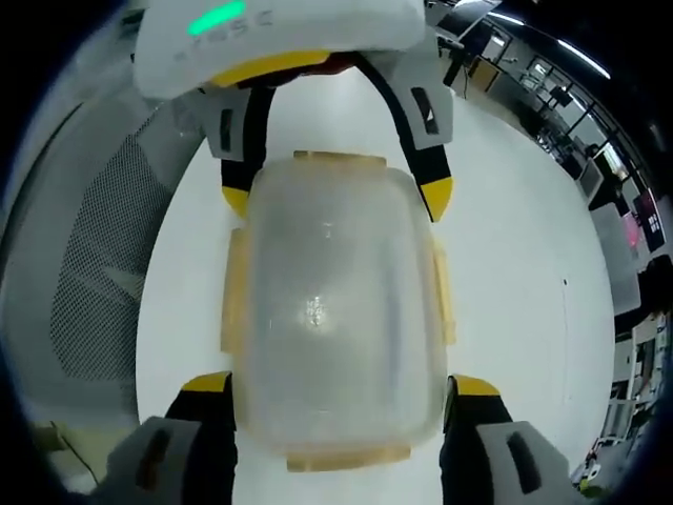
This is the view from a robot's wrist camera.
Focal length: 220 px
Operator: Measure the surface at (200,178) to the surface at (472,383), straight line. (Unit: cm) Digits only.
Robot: 29.3
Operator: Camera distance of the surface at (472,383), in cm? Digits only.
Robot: 8.2
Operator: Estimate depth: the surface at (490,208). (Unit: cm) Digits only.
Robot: 24.4
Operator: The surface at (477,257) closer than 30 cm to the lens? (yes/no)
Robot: yes
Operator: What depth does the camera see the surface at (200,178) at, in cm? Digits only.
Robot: 19.8
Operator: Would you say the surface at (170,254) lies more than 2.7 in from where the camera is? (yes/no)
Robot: yes
